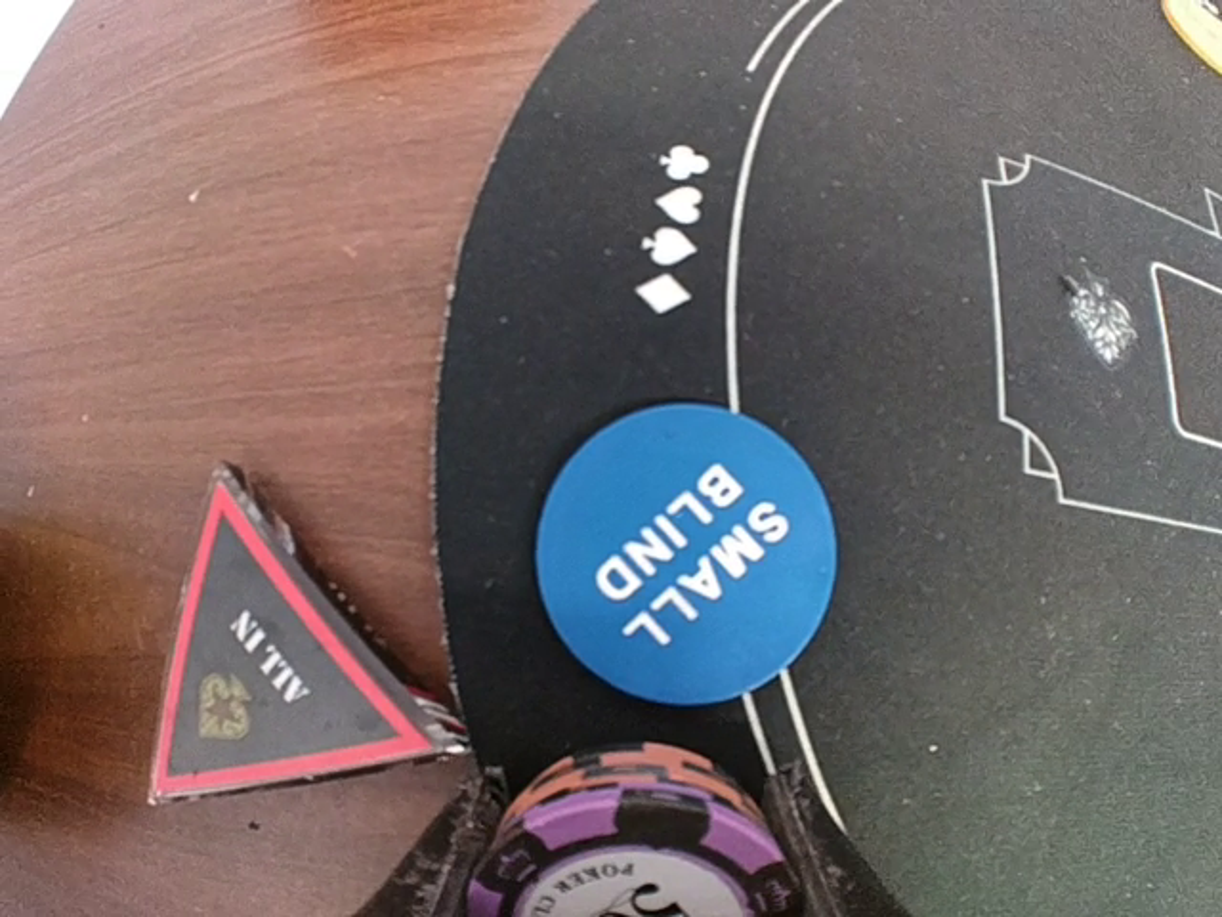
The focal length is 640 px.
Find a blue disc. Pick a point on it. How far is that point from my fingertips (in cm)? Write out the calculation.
Where the fingertips would meet: pixel (634, 806), depth ≈ 9.3 cm
Blue disc: pixel (684, 553), depth ≈ 10.1 cm
Forward = object depth − fingertip depth = 10.1 − 9.3 = 0.8 cm
Right of the fingertips ≈ 0.8 cm
Down from the fingertips ≈ -4.0 cm
Distance = √(forward² + right² + down²) = √(0.8² + 0.8² + (-4.0)²) = 4.2 cm
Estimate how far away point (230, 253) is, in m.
0.124
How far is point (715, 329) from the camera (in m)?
0.113
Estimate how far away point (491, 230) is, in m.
0.119
